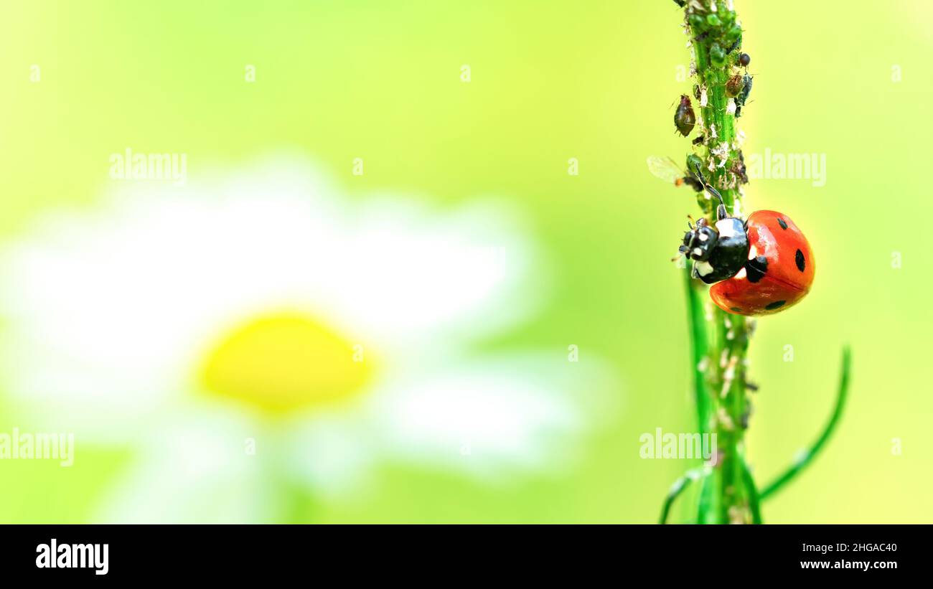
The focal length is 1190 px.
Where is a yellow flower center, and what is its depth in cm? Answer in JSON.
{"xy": [285, 364], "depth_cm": 8.8}
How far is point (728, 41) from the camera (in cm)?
4.6
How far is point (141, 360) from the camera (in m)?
0.088
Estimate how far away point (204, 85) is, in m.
0.101
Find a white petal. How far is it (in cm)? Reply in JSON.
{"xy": [495, 414], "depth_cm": 8.9}
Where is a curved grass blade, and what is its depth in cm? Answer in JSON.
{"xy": [822, 437], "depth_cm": 5.5}
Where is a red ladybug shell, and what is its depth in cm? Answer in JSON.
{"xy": [769, 268], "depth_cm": 6.1}
